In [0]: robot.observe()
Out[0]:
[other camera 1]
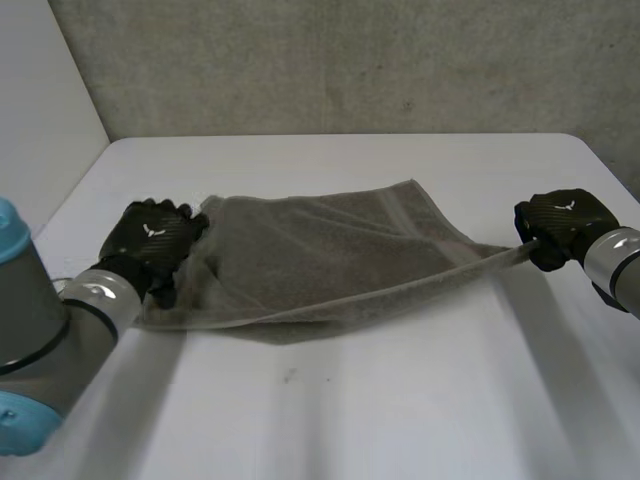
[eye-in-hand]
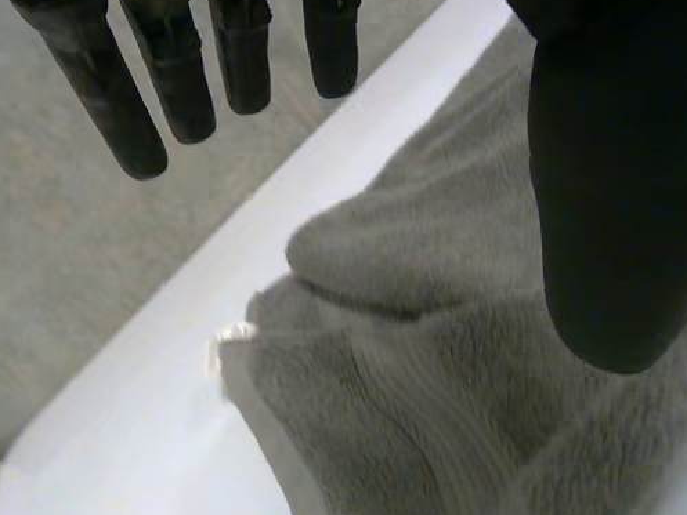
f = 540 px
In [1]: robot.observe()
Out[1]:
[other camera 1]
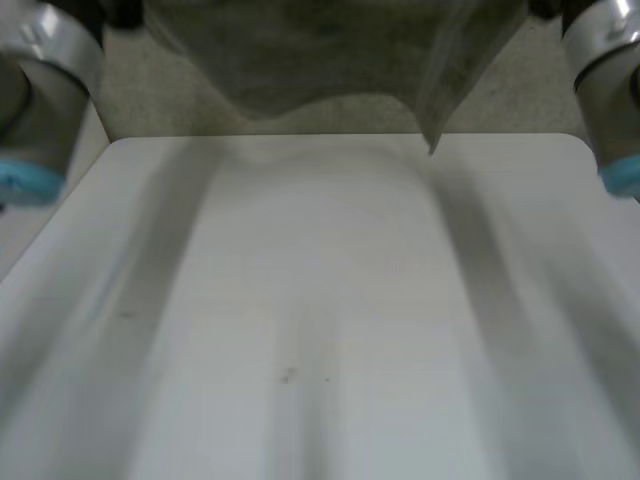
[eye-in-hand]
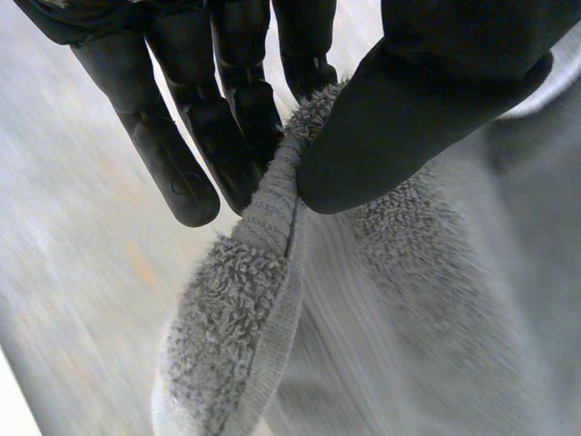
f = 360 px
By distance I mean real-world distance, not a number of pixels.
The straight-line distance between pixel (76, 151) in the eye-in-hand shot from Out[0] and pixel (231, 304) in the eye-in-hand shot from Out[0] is 28.6 centimeters.
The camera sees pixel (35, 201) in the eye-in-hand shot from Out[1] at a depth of 59.8 centimeters.
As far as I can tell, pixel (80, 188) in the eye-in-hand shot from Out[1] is 60.4 centimeters from the camera.
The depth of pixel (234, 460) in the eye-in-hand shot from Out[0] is 32.2 centimeters.
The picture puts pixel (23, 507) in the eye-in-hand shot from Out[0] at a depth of 48.5 centimeters.
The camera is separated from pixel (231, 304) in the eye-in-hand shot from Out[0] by 49.3 centimeters.
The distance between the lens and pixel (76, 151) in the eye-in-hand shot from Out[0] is 61.5 centimeters.
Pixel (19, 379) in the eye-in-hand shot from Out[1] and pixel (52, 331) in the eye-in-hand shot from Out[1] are 7.6 centimeters apart.
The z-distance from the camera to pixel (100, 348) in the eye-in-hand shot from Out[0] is 66.8 centimeters.
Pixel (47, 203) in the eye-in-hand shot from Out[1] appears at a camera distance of 59.8 centimeters.
